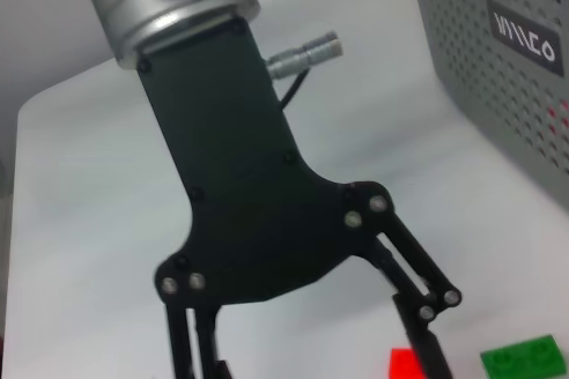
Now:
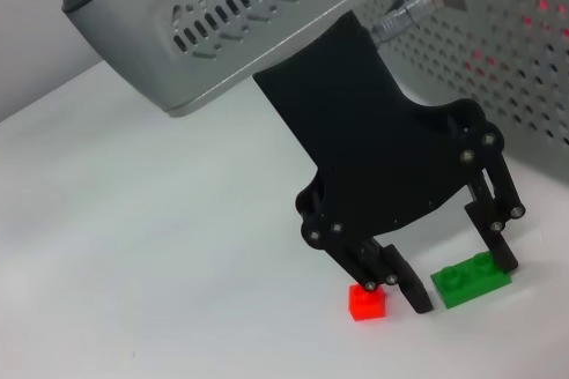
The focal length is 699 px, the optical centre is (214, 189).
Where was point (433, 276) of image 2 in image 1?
[482, 355]
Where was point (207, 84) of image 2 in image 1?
moved
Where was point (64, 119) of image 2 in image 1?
[105, 100]
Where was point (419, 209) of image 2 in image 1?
moved
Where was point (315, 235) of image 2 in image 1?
moved
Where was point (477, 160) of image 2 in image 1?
moved
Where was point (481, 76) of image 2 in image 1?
[564, 144]
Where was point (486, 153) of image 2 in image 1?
moved
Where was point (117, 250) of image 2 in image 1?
[146, 257]
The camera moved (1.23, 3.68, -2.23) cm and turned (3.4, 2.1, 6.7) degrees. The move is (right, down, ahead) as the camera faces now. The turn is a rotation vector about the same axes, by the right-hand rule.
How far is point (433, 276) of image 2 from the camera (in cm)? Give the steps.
Match in image 1: (482, 355)
Lens distortion: small
Without the rotation = (482, 355) rotated by (-3.4, -2.1, -6.7) degrees = (477, 366)
Parallax in y = 366 − 276 = 90 px
Pixels from centre = 366 − 189 = 177 px
Depth = (focal length × move down − pixels from centre × move ahead) / parallax = (699 × 3.68 − 177 × (-2.23)) / 90 = (2572.32 − (-394.71)) / 90 = 2967.03 / 90 = 33.0 cm
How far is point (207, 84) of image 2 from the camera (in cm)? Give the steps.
Match in image 1: it moved, so can't triangulate
Depth ≈ 22.1 cm
